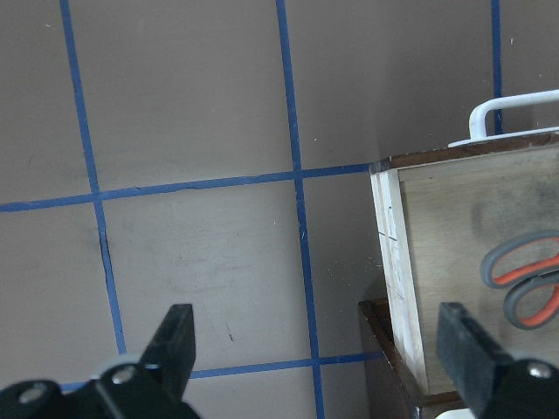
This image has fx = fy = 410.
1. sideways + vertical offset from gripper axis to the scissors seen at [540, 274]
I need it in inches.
Move the gripper 8.6 inches right and 2.6 inches down.
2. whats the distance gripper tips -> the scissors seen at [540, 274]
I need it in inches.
Looks like 12.3 inches.
